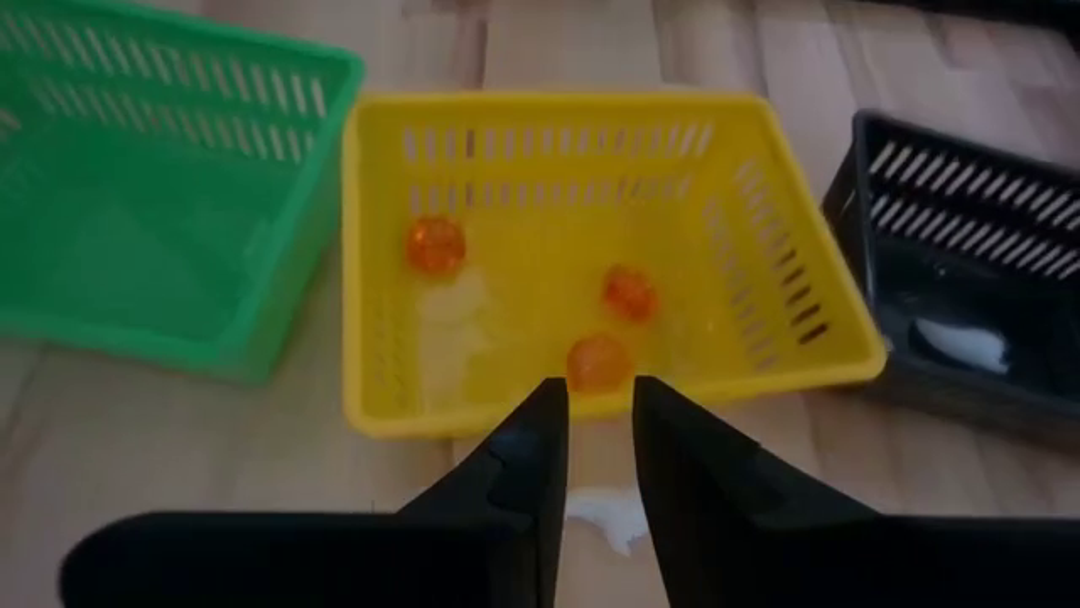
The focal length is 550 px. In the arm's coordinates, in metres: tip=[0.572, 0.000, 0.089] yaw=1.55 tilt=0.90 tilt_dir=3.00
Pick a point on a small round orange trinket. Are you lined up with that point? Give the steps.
Small round orange trinket: at (594, 375)
Where the gripper would land, going straight down: (533, 492)
Gap right in the image ≈ 0.019 m
Gap up in the image ≈ 0.039 m
Image right, in the arm's axes = (cos(yaw), sin(yaw)) = (cos(1.55), sin(1.55)) = (0.021, 1.000)
Image up, in the arm's axes = (-sin(yaw), cos(yaw)) = (-1.000, 0.021)
Move = gap right × image right + gap up × image up = 0.019 × (0.021, 1.000) + 0.039 × (-1.000, 0.021) = (-0.039, 0.020) m
New position = tip + move = (0.572, 0.000) + (-0.039, 0.020) = (0.533, 0.020) m
Length of the move = √((-0.039)² + 0.020²) = 0.044 m
Lined up (within 0.02 m)? 0.044 ≥ 0.02, so no
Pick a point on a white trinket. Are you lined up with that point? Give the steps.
White trinket: at (962, 343)
Where the gripper would land, going straight down: (533, 492)
Gap right in the image ≈ 0.180 m
Gap up in the image ≈ 0.064 m
Image right, in the arm's axes = (cos(yaw), sin(yaw)) = (cos(1.55), sin(1.55)) = (0.021, 1.000)
Image up, in the arm's axes = (-sin(yaw), cos(yaw)) = (-1.000, 0.021)
Move = gap right × image right + gap up × image up = 0.180 × (0.021, 1.000) + 0.064 × (-1.000, 0.021) = (-0.060, 0.181) m
New position = tip + move = (0.572, 0.000) + (-0.060, 0.181) = (0.512, 0.181) m
Length of the move = √((-0.060)² + 0.181²) = 0.191 m
Lined up (within 0.02 m)? 0.191 ≥ 0.02, so no
